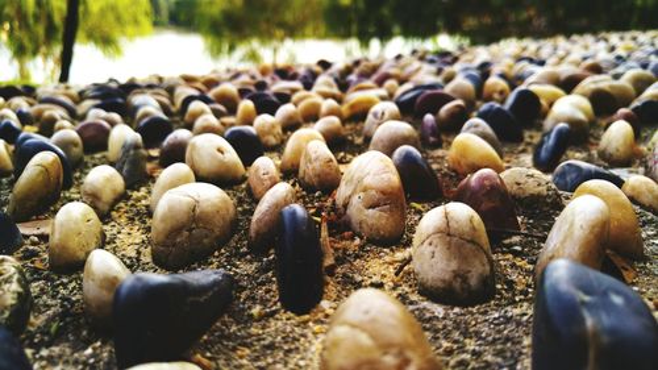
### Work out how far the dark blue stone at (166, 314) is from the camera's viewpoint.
Seen from the camera, the dark blue stone at (166, 314) lies at a depth of 10.9 inches.

